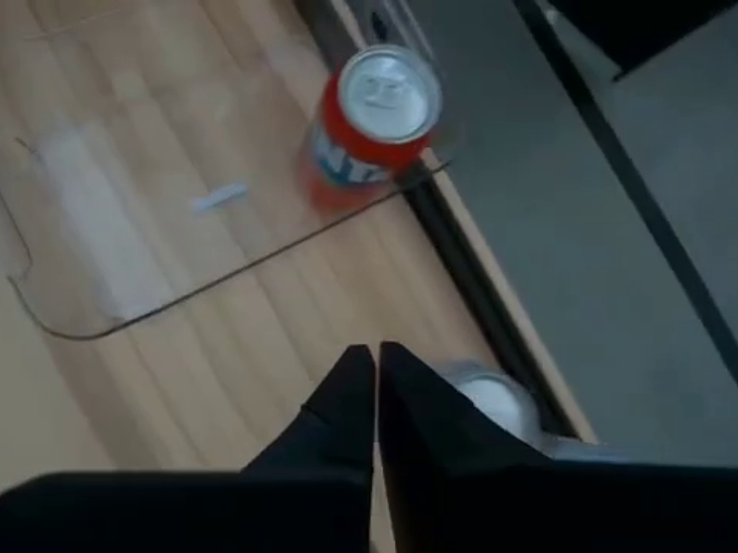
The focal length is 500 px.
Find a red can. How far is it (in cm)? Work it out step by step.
Pixel: (378, 109)
Edge pixels: (326, 86), (402, 168)
Span in pixels = sqrt((402 - 326)**2 + (168 - 86)**2) = 112 px
Real span ~ 5.9 cm
Distance = focal length * real span / span in pixels = 500 * 5.9 / 112 = 26.3 cm
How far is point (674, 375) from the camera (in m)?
1.371
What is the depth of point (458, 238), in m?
0.376
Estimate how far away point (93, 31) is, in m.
0.364
